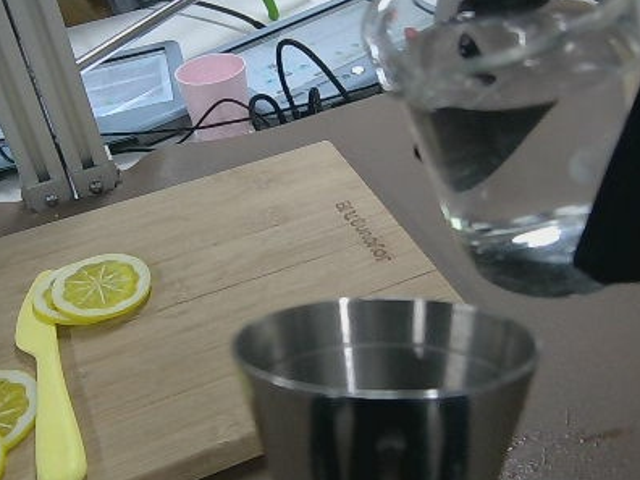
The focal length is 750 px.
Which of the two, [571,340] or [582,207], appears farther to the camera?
[571,340]

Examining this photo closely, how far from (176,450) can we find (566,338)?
8.24 inches

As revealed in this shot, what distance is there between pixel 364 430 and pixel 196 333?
12.41 inches

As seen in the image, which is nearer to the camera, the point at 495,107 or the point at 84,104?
the point at 495,107

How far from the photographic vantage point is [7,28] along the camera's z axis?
1.581 ft

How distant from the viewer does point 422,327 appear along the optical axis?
155mm

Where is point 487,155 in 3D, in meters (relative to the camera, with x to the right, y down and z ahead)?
(0.031, -0.016, 0.138)

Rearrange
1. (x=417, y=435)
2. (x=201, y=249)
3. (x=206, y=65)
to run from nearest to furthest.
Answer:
(x=417, y=435)
(x=201, y=249)
(x=206, y=65)

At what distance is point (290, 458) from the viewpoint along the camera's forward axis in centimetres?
12.1

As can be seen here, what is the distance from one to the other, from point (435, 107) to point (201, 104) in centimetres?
66.8

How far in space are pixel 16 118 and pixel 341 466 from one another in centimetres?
46.9

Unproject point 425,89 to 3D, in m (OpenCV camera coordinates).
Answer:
(0.019, -0.027, 0.136)

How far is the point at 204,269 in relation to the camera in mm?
462

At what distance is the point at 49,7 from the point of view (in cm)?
48.5

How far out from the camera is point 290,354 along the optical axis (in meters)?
0.14

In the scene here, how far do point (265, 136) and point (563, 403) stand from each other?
1.085ft

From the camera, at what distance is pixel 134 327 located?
427mm

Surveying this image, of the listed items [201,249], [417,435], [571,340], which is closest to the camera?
[417,435]

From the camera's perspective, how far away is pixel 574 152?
13.4 cm

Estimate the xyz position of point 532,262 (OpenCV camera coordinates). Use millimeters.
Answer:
(41, 4, 147)

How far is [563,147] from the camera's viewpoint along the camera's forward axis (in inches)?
5.27

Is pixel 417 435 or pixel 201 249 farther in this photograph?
pixel 201 249

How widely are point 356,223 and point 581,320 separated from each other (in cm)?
14.7
